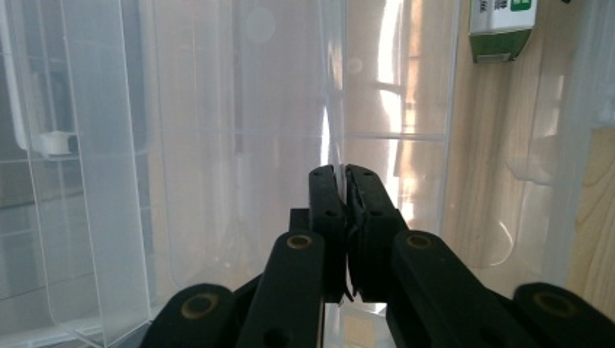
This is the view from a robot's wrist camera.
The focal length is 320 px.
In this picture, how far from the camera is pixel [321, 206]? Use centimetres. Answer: Roughly 8.7 centimetres.
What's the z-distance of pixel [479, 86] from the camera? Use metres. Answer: Maybe 0.238 metres.
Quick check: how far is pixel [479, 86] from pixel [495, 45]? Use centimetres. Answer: It comes to 6.5 centimetres.
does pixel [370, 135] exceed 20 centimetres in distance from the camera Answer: yes
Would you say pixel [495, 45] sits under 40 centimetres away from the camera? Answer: yes
